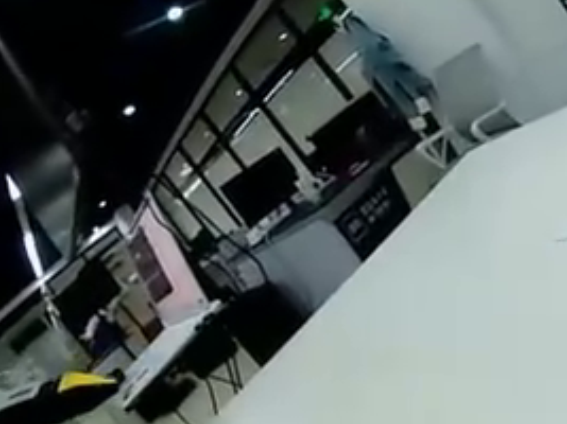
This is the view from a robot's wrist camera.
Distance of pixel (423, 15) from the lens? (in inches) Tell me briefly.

The range from the camera to pixel (423, 15) is 90.8 in.

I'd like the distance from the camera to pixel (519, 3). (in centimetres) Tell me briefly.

Pixel (519, 3) is at a depth of 203.6 cm.

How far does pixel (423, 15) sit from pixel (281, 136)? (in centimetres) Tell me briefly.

In the real scene, pixel (281, 136) and pixel (423, 15) are separated by 246.4 cm, point to point.

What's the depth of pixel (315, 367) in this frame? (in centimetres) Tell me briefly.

The camera is separated from pixel (315, 367) by 56.5 cm.

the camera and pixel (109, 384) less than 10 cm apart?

no

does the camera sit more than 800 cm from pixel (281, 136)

no

